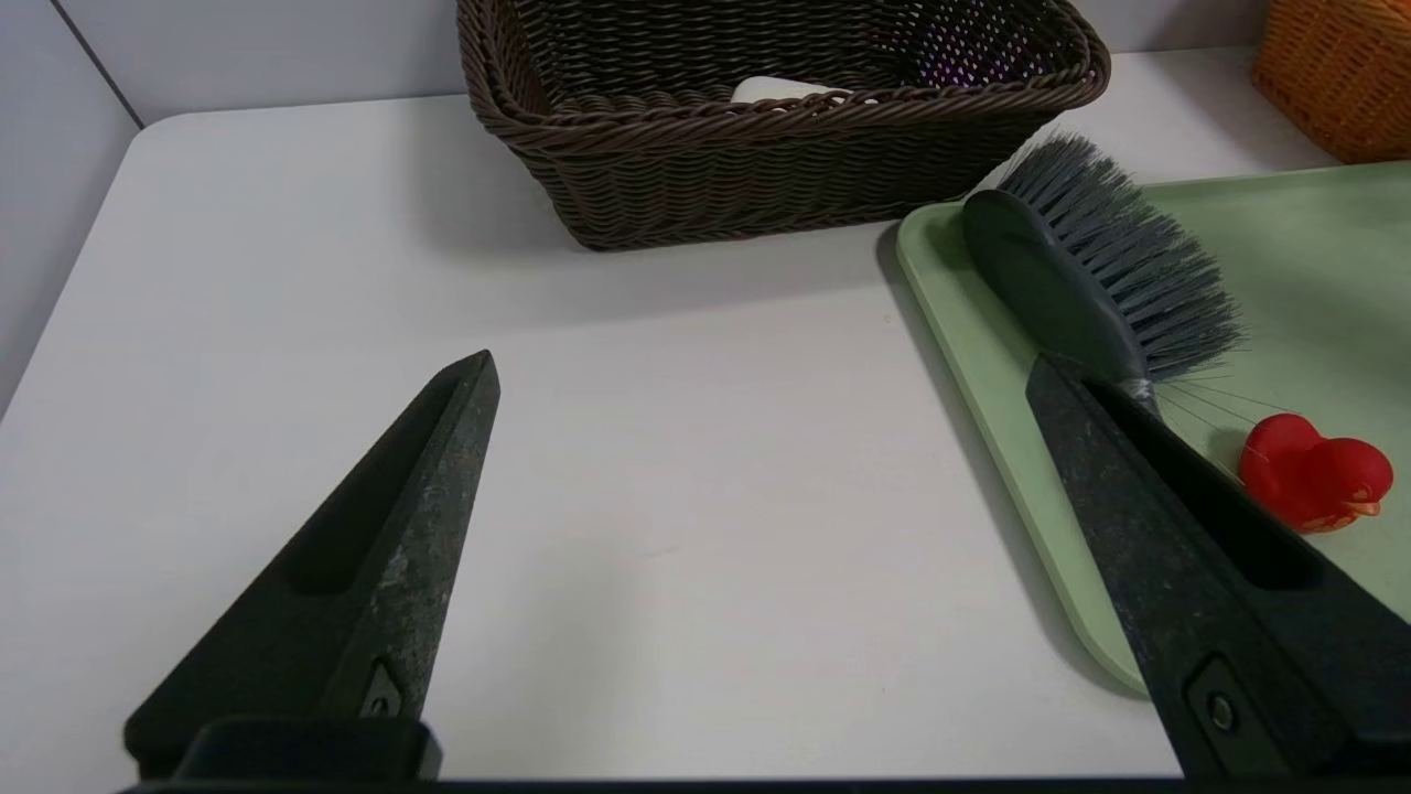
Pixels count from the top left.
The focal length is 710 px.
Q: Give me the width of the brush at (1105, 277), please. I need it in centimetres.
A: approximately 8.3 centimetres
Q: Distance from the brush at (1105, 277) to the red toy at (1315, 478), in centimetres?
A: approximately 11.3 centimetres
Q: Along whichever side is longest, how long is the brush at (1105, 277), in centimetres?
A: approximately 13.0 centimetres
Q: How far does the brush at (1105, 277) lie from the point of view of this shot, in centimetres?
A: approximately 31.6 centimetres
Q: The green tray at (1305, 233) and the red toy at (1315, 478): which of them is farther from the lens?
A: the green tray
